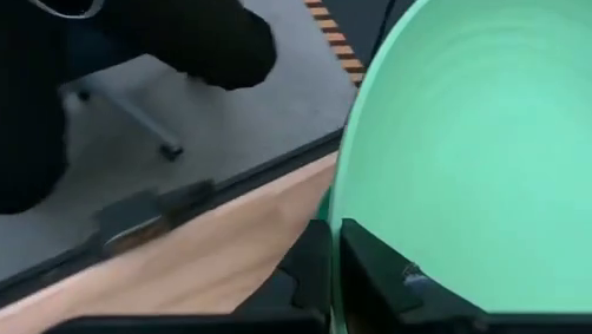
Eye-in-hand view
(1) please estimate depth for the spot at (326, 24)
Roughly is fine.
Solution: 147 cm.
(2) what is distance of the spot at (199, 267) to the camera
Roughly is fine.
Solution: 33 cm.
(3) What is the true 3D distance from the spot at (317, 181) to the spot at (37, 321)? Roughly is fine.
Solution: 26 cm.
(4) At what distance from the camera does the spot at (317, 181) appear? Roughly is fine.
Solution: 38 cm.
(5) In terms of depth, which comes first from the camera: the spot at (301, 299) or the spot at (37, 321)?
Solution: The spot at (301, 299).
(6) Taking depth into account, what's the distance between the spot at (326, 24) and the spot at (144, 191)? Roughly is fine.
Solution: 133 cm.
